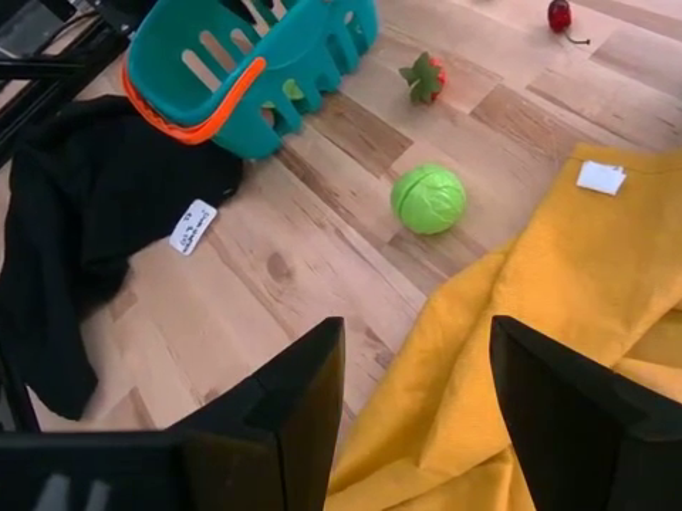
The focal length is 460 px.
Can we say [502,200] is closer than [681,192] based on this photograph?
No

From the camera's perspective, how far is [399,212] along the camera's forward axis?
323 mm

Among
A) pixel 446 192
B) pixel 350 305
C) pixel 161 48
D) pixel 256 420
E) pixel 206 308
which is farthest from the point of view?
pixel 161 48

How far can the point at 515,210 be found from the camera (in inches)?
12.59

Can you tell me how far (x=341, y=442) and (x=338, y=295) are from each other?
104 millimetres

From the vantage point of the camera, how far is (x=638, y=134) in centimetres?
30.4

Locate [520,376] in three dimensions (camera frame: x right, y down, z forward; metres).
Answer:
(0.034, 0.023, 0.084)

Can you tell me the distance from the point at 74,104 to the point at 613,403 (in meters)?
0.638

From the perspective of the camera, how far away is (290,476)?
6.5cm

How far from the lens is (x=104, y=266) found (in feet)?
1.468

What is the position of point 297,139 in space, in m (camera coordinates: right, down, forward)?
(-0.039, -0.108, 0.437)

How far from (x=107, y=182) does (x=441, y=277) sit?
0.356 meters

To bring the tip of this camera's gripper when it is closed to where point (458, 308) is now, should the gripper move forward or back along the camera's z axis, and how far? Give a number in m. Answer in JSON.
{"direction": "forward", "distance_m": 0.183}

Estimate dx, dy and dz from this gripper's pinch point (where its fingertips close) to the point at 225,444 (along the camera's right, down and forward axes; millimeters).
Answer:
(-31, 0, -63)

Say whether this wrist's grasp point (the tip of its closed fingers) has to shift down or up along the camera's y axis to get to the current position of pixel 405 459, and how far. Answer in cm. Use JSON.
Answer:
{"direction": "down", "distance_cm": 10.1}

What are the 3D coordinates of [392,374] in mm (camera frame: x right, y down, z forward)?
(33, 75, 289)

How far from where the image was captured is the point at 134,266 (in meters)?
0.457

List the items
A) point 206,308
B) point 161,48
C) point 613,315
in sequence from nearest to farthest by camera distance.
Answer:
point 613,315
point 206,308
point 161,48

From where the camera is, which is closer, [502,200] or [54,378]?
[502,200]

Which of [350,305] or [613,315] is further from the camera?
[350,305]

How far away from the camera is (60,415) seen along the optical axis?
0.402 metres

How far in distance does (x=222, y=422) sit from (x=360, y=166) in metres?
0.347

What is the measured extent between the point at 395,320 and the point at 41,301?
346 mm

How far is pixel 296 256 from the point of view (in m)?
0.383

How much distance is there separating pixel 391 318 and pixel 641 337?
0.510 feet

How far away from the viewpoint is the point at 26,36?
2656mm

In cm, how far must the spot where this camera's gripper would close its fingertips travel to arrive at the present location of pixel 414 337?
18.9
